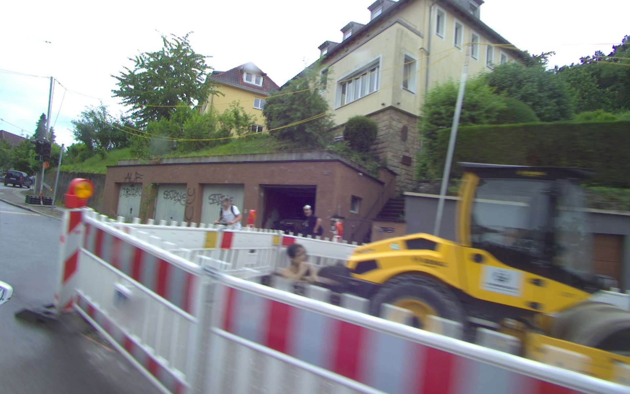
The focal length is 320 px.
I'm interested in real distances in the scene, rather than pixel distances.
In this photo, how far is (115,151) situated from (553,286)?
24.7 m

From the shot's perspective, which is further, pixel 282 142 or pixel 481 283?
pixel 282 142

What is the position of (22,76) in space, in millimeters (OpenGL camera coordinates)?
(-13321, 5623, -14674)

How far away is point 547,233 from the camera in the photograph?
3.87 meters

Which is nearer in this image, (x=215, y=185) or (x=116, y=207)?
(x=215, y=185)

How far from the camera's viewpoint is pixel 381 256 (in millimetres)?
4747

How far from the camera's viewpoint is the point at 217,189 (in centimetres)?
1242

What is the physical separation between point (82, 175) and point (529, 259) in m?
20.5

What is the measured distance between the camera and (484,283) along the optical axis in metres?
4.13

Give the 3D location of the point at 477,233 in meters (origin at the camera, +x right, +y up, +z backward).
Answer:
(2.12, -0.35, -4.25)

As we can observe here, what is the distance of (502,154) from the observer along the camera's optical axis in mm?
8252

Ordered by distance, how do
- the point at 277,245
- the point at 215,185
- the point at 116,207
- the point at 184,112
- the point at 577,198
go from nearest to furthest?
1. the point at 577,198
2. the point at 277,245
3. the point at 215,185
4. the point at 116,207
5. the point at 184,112

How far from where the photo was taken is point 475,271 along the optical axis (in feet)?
13.8

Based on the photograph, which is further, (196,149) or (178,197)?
(196,149)

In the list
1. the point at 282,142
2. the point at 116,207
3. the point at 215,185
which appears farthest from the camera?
the point at 116,207

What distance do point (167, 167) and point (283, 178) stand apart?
587 centimetres

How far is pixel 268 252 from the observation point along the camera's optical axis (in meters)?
6.98

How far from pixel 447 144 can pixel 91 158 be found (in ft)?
73.4

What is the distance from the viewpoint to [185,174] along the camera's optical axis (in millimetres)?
12873

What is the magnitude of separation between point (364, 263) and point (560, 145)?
20.4 ft

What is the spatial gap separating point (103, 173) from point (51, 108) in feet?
12.1

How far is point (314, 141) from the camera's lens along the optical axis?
1261 cm

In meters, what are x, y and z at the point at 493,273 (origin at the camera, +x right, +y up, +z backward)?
(2.23, -0.82, -4.08)
